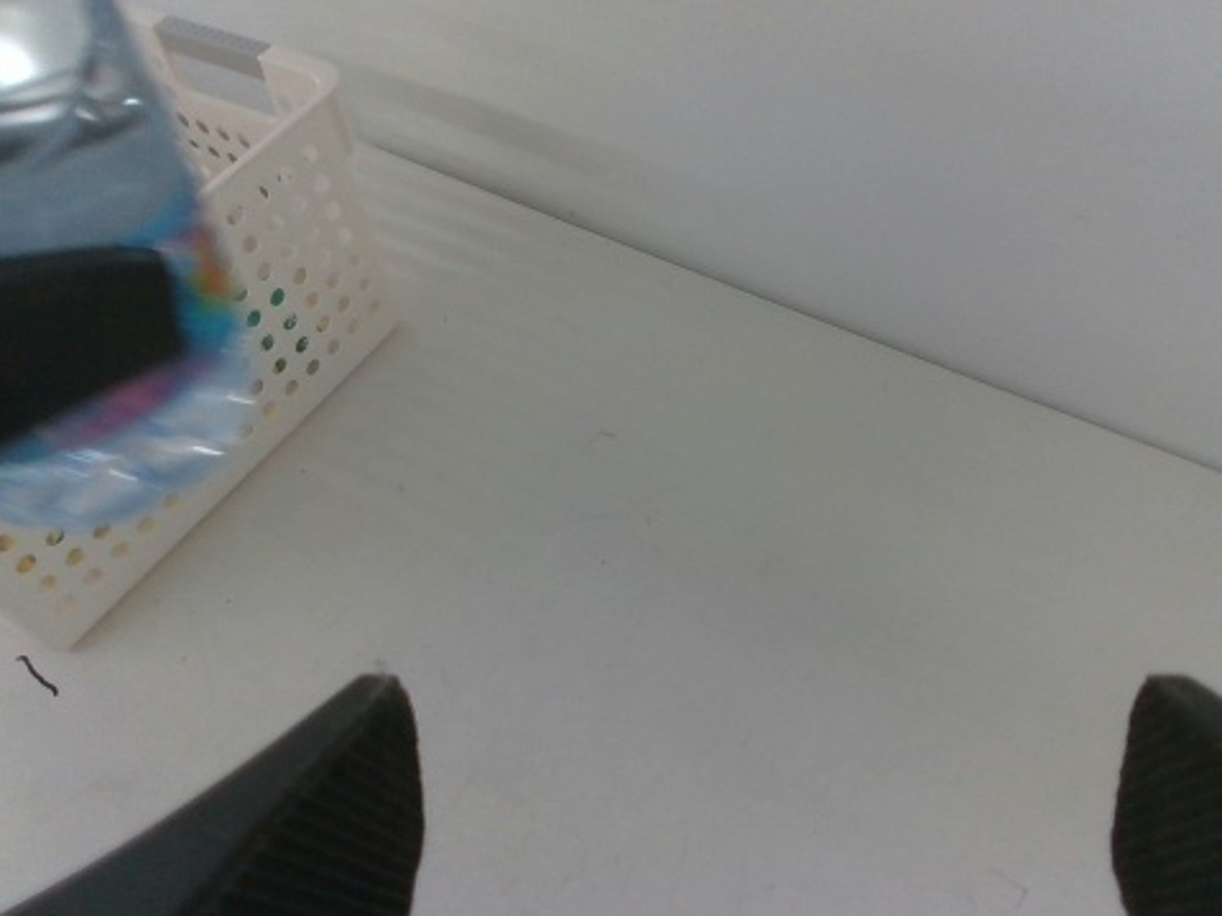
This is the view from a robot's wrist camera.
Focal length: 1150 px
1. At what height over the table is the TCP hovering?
The tips are 294 mm up.
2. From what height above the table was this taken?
It's 406 mm up.
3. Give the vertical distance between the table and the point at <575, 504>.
It's 0 mm up.
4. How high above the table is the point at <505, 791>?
It's 0 mm up.
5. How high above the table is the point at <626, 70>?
Its height is 114 mm.
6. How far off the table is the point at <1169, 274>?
Its height is 91 mm.
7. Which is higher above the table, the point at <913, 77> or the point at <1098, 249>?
It's the point at <913, 77>.
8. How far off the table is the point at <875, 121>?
It's 124 mm up.
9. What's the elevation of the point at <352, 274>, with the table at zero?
Its height is 51 mm.
